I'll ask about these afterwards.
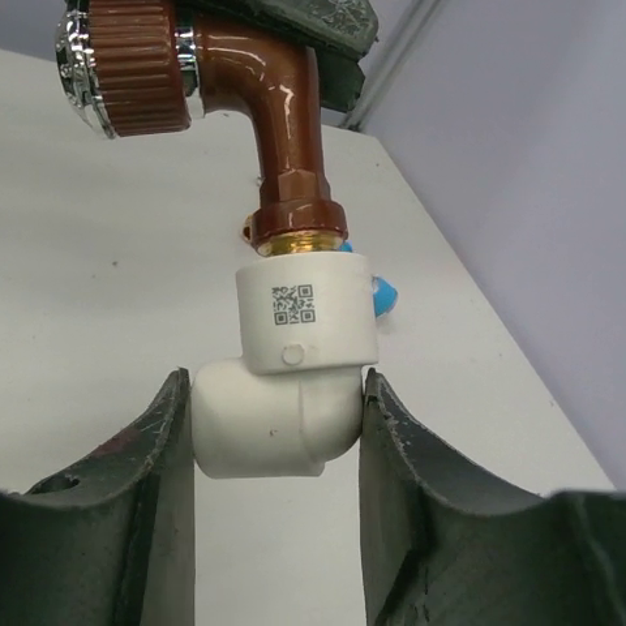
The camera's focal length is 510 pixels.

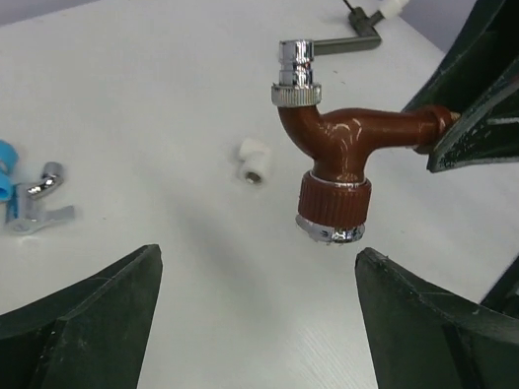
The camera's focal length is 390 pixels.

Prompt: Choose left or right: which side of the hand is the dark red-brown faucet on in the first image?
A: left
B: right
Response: A

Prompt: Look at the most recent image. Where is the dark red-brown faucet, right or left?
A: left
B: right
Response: B

